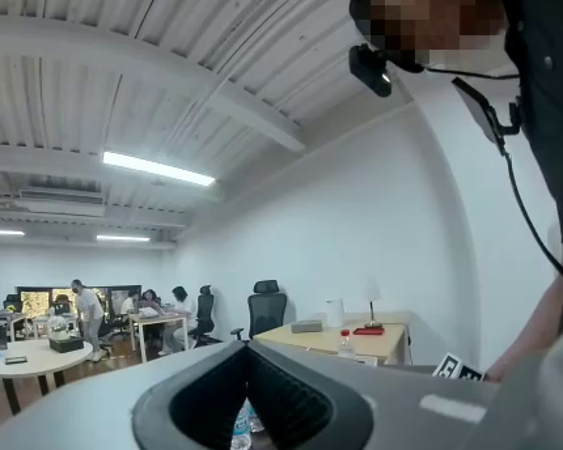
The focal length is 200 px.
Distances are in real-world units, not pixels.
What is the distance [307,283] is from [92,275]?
4500 mm

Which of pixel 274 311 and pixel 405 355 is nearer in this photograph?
pixel 405 355

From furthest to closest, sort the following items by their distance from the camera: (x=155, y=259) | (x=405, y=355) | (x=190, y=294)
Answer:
1. (x=155, y=259)
2. (x=190, y=294)
3. (x=405, y=355)

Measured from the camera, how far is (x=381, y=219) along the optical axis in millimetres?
1801

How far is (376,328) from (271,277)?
154.1 cm

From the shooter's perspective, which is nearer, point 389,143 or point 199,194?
point 389,143

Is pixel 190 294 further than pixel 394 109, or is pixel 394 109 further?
pixel 190 294

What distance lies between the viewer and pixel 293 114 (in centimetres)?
215.5

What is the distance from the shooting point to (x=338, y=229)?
6.744ft

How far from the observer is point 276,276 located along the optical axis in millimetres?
2460

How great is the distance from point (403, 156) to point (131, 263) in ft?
17.665

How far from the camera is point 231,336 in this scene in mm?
2862

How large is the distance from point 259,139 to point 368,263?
6.320 feet

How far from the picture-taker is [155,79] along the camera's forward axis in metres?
1.058

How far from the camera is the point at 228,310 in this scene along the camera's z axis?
9.757ft

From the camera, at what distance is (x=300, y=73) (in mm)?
1661

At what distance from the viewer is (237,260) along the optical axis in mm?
2960

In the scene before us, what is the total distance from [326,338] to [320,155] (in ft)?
6.264

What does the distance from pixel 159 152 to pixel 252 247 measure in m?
1.803

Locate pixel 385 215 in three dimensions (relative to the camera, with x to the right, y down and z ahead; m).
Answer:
(0.965, -0.102, 1.783)

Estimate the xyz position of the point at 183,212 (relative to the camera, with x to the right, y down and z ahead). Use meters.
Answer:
(-2.183, -0.316, 4.121)

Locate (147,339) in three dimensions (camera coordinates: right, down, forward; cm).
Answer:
(-235.9, 204.8, 267.0)

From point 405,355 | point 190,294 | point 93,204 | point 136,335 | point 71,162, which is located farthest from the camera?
point 190,294
